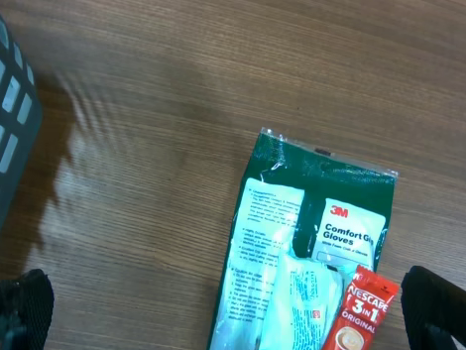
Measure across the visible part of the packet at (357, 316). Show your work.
Physical size ≈ 2.7 cm
Opposite edges: (341, 308), (377, 326)
Size in the image = √((377 − 341)² + (326 − 308)²) = 40 px
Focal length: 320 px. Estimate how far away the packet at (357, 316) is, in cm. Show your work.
Distance = focal length × physical size ÷ size in the image = 320 × 2.7 ÷ 40 = 21.6 cm
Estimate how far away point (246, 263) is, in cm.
26.3
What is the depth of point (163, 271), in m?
0.27
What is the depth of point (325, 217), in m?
0.28
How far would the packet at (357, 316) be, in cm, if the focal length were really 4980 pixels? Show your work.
Distance = focal length × physical size ÷ size in the image = 4980 × 2.7 ÷ 40 = 336.1 cm
